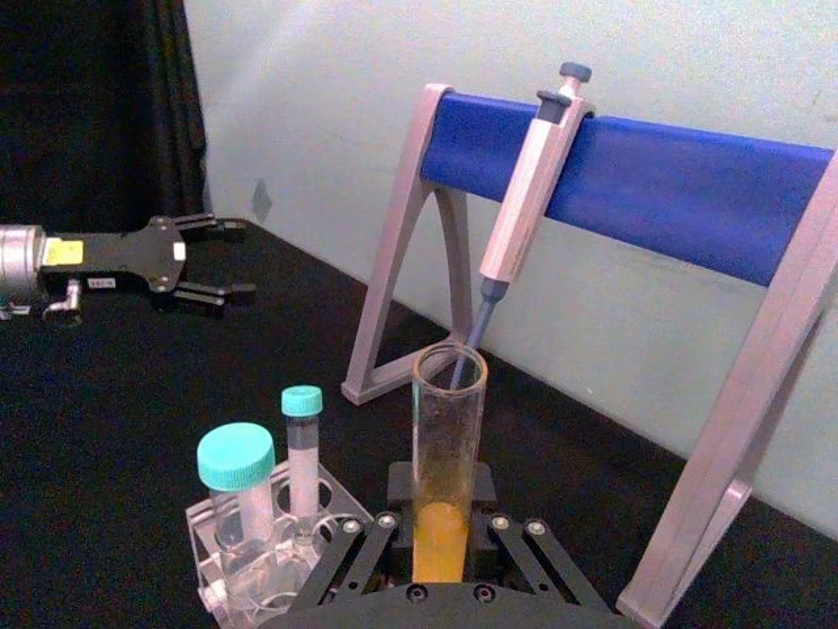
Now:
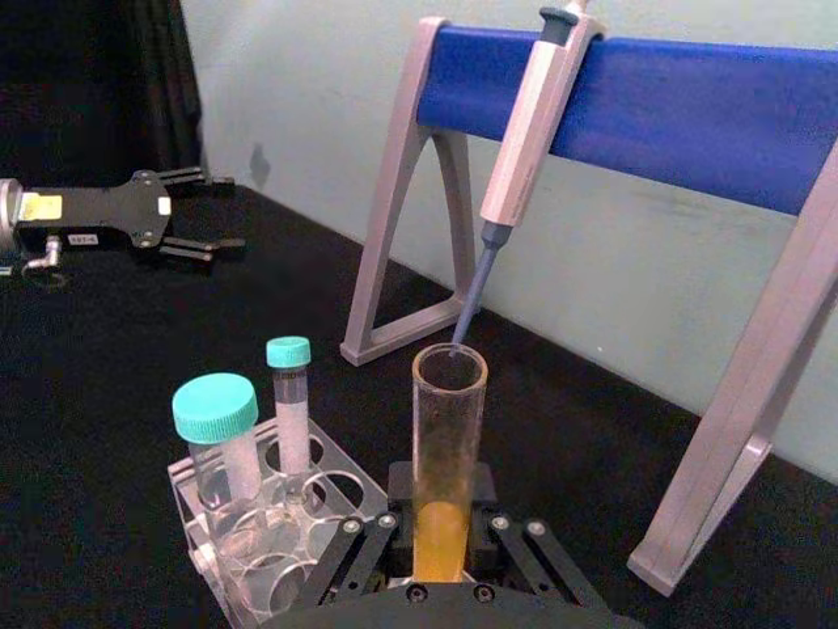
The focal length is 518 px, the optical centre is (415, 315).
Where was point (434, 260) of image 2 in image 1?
[432, 302]
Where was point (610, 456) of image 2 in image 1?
[600, 498]
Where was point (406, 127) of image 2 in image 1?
[410, 183]
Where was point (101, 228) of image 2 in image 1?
[119, 273]
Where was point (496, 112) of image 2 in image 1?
[497, 176]
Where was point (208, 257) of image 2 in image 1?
[221, 302]
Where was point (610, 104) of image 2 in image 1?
[600, 175]
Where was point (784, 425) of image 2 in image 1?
[764, 468]
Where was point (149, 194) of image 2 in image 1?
[165, 240]
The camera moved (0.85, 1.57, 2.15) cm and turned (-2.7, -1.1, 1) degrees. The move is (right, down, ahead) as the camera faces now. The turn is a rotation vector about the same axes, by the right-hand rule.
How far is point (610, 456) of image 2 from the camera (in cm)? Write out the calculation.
Match in image 1: (600, 498)
Lens distortion: small
Without the rotation = (600, 498) rotated by (2.7, 1.1, -1) degrees = (611, 469)
Shift in y = 469 - 456 = 13 px
Pixels from centre = 469 - 315 = 154 px
Depth = (focal length · move down - pixels from centre · move ahead) / shift = (518 · 1.57 - 154 · 2.15) / 13 = (813.26 - 331.1) / 13 = 482.16 / 13 = 37.1 cm
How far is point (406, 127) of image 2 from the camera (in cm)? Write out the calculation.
Match in image 1: (410, 183)
Lens distortion: small
Without the rotation = (410, 183) rotated by (2.7, 1.1, -1) degrees = (417, 157)
Shift in y = 157 - 127 = 30 px
Pixels from centre = 157 - 315 = -158 px
Depth = (focal length · move down - pixels from centre · move ahead) / shift = (518 · 1.57 - (-158) · 2.15) / 30 = (813.26 - (-339.7)) / 30 = 1152.96 / 30 = 38.4 cm
